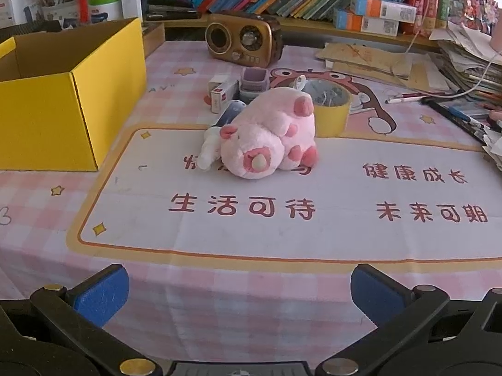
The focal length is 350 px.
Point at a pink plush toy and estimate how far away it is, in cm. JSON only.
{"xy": [272, 135], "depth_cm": 32.4}
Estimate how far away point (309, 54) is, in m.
0.644
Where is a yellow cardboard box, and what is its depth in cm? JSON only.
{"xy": [49, 100], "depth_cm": 29.9}
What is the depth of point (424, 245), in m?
0.281
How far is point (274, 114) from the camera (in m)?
0.324
